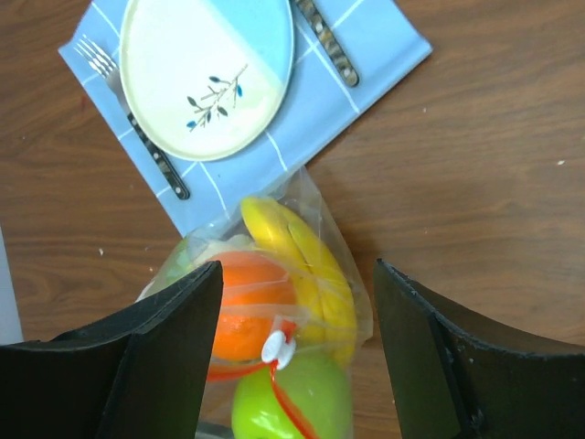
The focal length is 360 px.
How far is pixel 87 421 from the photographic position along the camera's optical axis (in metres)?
0.060

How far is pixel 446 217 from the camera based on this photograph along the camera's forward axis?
0.974 feet

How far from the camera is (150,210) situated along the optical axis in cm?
42.5

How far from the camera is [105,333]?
0.245ft

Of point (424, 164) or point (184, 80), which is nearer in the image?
point (424, 164)

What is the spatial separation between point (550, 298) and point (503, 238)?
5.8 cm

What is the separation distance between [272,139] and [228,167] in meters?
0.058

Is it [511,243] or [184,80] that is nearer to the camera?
[511,243]

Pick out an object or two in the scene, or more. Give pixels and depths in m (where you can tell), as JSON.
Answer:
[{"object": "slider", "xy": [276, 349]}, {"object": "yellow banana", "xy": [306, 261], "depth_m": 0.261}]

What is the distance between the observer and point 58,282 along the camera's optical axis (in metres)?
0.519

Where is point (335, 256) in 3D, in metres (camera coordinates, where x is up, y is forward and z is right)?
(-0.028, 0.327, 0.032)

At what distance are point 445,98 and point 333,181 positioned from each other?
0.115 meters

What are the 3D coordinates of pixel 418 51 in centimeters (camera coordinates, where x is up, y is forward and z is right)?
(13.3, 27.3, 9.1)

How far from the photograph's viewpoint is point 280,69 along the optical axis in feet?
1.059

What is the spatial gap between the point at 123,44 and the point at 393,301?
406mm

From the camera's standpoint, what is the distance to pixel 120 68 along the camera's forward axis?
1.261 ft

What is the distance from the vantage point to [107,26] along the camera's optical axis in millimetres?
397

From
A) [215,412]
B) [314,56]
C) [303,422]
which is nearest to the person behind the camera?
[303,422]
